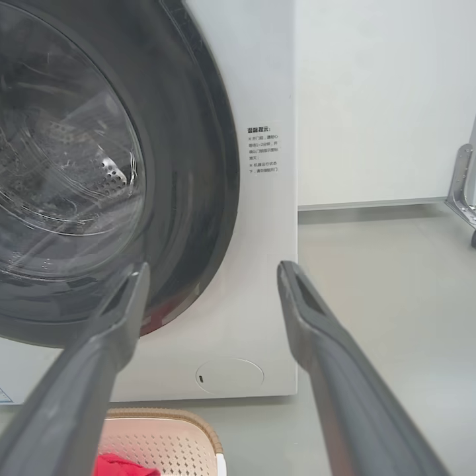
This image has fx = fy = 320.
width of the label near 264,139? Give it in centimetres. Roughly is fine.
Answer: 3 centimetres.
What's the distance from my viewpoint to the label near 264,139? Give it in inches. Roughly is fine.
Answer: 13 inches.
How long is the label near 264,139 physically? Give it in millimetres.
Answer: 52 millimetres.
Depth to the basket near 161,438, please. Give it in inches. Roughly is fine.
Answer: 18 inches.
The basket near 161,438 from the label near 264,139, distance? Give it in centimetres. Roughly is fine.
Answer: 43 centimetres.
